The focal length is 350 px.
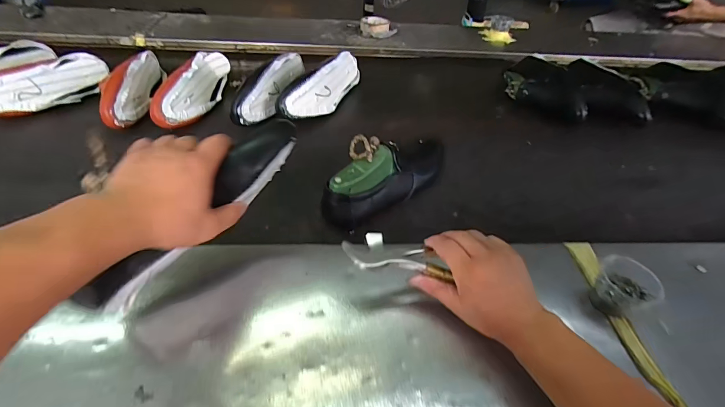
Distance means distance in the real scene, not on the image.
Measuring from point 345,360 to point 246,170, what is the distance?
8.84 inches

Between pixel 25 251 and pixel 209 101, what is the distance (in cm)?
62.8

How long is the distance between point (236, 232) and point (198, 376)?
208 millimetres

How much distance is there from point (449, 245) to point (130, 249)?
29.4 centimetres

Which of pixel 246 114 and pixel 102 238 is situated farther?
pixel 246 114

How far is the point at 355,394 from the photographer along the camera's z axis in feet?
1.146

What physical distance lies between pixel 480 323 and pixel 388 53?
2.747ft

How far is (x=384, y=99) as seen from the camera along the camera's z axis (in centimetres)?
84.4

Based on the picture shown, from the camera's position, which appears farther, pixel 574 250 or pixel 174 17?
pixel 174 17

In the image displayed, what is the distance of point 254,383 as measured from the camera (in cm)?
34.7

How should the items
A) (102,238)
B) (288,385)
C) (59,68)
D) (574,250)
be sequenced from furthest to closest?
(59,68) > (574,250) > (288,385) > (102,238)

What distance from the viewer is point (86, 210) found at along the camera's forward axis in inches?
9.58

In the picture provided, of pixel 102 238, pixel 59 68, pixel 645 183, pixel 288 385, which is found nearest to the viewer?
pixel 102 238

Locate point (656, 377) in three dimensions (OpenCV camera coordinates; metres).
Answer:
(0.310, 0.183, 0.371)

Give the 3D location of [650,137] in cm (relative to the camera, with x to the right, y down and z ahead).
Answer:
(59.8, -13.7, 73.0)

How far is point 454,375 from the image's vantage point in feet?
1.202

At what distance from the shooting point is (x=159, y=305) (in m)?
0.410

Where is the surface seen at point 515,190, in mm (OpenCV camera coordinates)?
(299, -25, 686)

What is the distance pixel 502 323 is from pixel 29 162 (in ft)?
2.687

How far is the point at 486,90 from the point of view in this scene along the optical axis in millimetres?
887

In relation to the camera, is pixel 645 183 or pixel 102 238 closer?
pixel 102 238

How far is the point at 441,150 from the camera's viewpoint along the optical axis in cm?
65.1

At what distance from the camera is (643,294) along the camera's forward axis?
41.3 cm
